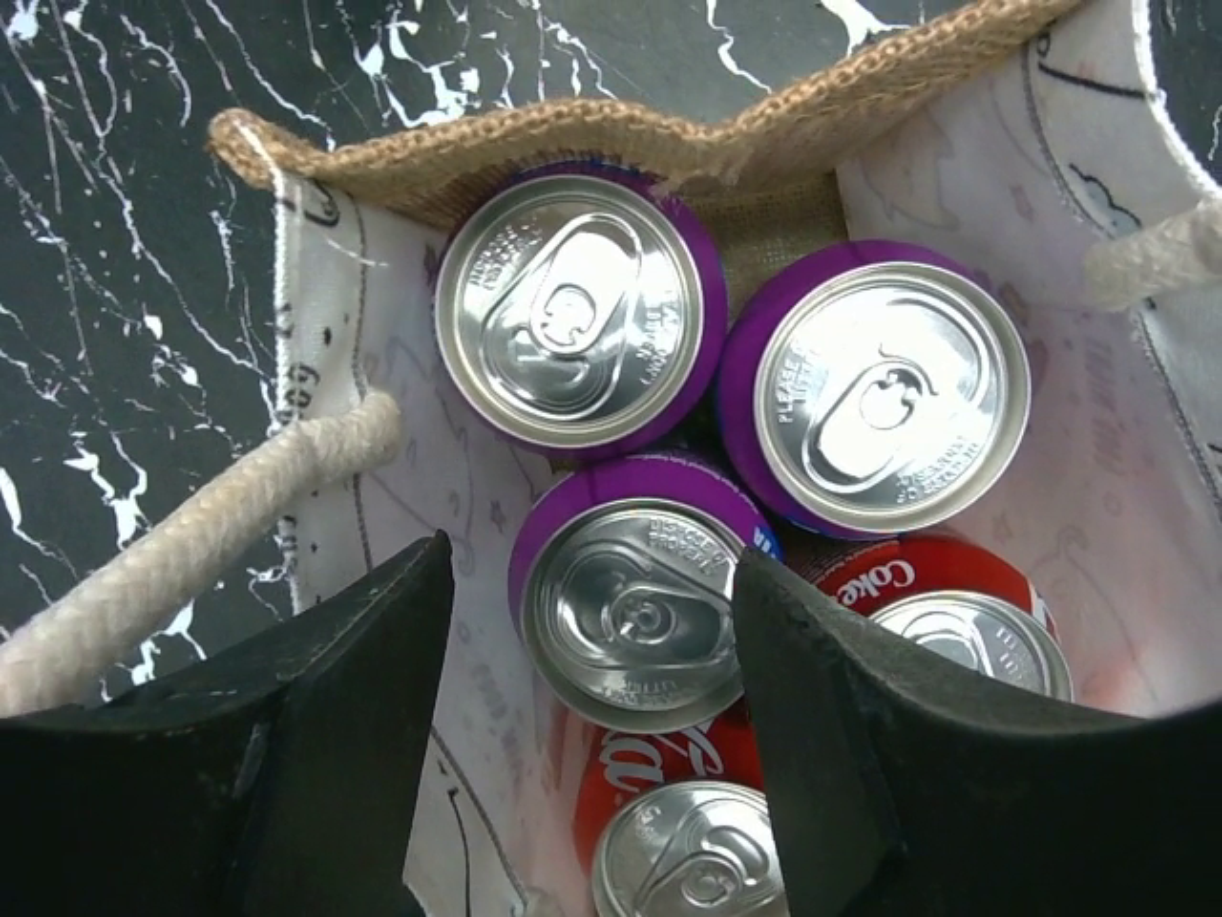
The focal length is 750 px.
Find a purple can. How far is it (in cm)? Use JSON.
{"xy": [631, 549], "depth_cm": 15.8}
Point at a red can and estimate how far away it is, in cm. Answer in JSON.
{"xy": [631, 763], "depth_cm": 17.6}
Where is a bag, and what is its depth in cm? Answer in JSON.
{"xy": [965, 144], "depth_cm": 15.0}
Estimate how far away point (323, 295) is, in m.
0.12
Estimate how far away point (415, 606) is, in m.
0.12
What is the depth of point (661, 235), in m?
0.14
